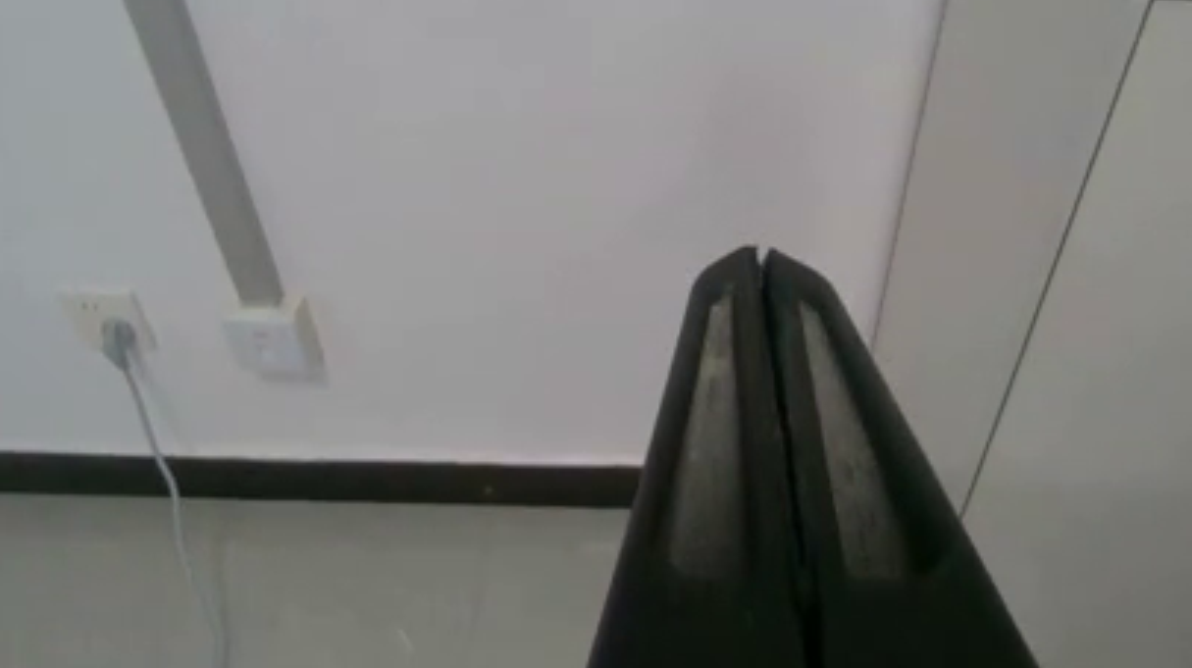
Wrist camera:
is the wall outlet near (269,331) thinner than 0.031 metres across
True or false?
False.

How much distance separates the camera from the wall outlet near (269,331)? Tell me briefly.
Seen from the camera, the wall outlet near (269,331) lies at a depth of 0.732 metres.

